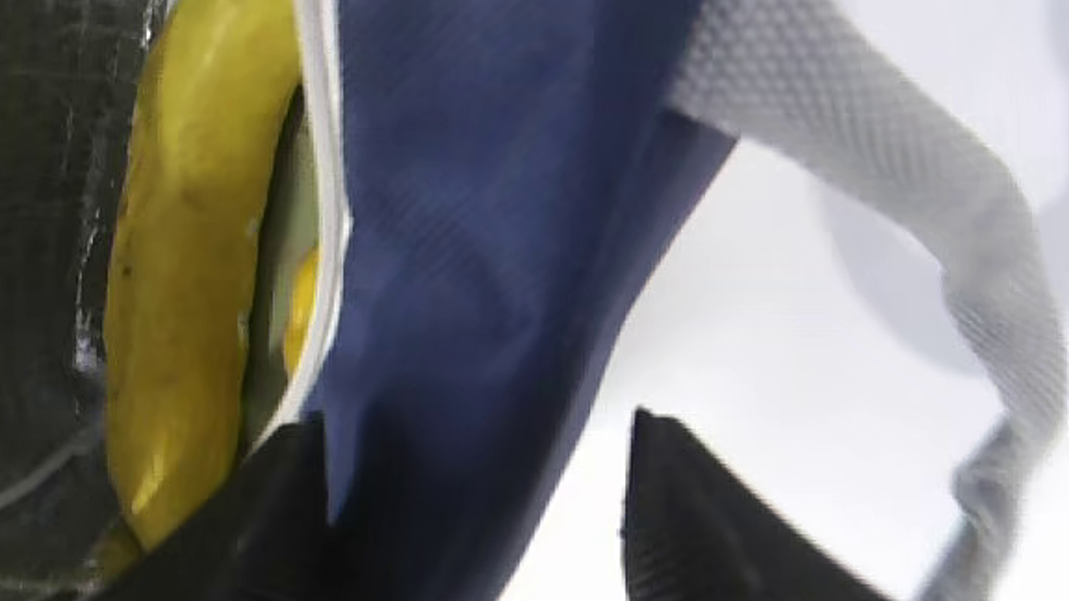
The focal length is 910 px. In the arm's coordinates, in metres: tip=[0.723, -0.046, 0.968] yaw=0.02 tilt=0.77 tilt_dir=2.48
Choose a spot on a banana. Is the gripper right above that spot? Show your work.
Banana: at (199, 303)
Spot straight below the gripper: (803, 391)
Error right in the picture: about -0.133 m
Error up in the picture: about 0.025 m
Picture right, in the arm's axes = (cos(yaw), sin(yaw)) = (cos(0.02), sin(0.02)) = (1.000, 0.020)
Picture up, in the arm's axes = (-sin(yaw), cos(yaw)) = (-0.020, 1.000)
Move = error right * picture right + error up * picture up = -0.133 * (1.000, 0.020) + 0.025 * (-0.020, 1.000) = (-0.134, 0.022) m
New position = tip + move = (0.723, -0.046) + (-0.134, 0.022) = (0.589, -0.024) m
Distance to move = sqrt((-0.134)^2 + 0.022^2) = 0.136 m
Lined up (within 0.02 m)? 0.136 >= 0.02, so no
